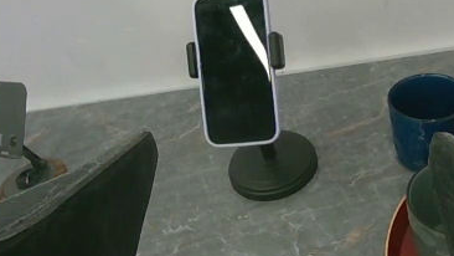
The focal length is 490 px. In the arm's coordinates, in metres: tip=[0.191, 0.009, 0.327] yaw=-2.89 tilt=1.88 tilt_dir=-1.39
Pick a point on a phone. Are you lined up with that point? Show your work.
Phone: pixel (231, 19)
Going straight down, the gripper lands: below the image
Error right in the image: about -0.076 m
Error up in the image: about 0.307 m
Image right, in the arm's axes = (cos(yaw), sin(yaw)) = (cos(-2.89), sin(-2.89)) = (-0.969, -0.249)
Image up, in the arm's axes = (-sin(yaw), cos(yaw)) = (0.249, -0.969)
Move = error right * image right + error up * image up = -0.076 * (-0.969, -0.249) + 0.307 * (0.249, -0.969) = (0.150, -0.279) m
New position = tip + move = (0.191, 0.009) + (0.150, -0.279) = (0.341, -0.270) m
Length of the move = sqrt(0.150^2 + (-0.279)^2) = 0.317 m
Lined up (within 0.02 m)? 0.317 >= 0.02, so no
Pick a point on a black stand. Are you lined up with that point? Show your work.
Black stand: pixel (267, 173)
Going straight down, the gripper lands: below the image
Error right in the image: about -0.090 m
Error up in the image: about 0.320 m
Image right, in the arm's axes = (cos(yaw), sin(yaw)) = (cos(-2.89), sin(-2.89)) = (-0.969, -0.249)
Image up, in the arm's axes = (-sin(yaw), cos(yaw)) = (0.249, -0.969)
Move = error right * image right + error up * image up = -0.090 * (-0.969, -0.249) + 0.320 * (0.249, -0.969) = (0.167, -0.288) m
New position = tip + move = (0.191, 0.009) + (0.167, -0.288) = (0.358, -0.279) m
Length of the move = sqrt(0.167^2 + (-0.288)^2) = 0.333 m
Lined up (within 0.02 m)? 0.333 >= 0.02, so no
